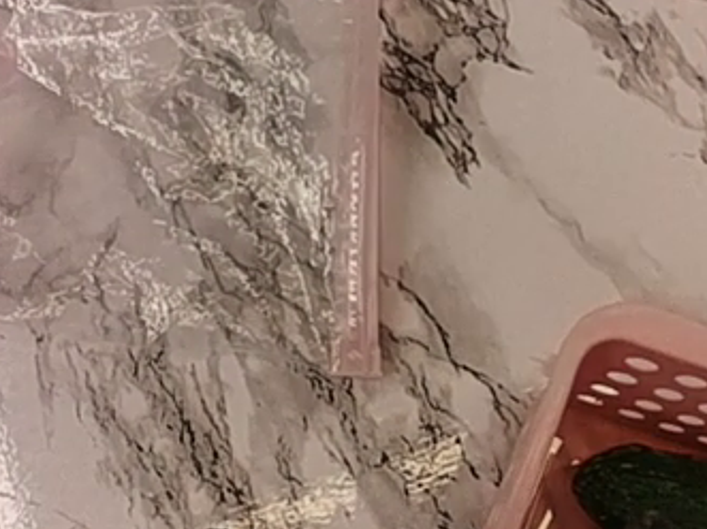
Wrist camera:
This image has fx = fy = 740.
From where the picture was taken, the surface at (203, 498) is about 24.0 cm away.
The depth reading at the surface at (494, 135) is 27.8 cm.
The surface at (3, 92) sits 29.2 cm from the camera.
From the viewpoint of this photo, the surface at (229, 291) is 26.2 cm away.
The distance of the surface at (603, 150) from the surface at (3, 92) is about 25.4 cm.
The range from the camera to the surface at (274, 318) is 25.8 cm.
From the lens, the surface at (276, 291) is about 26.2 cm away.
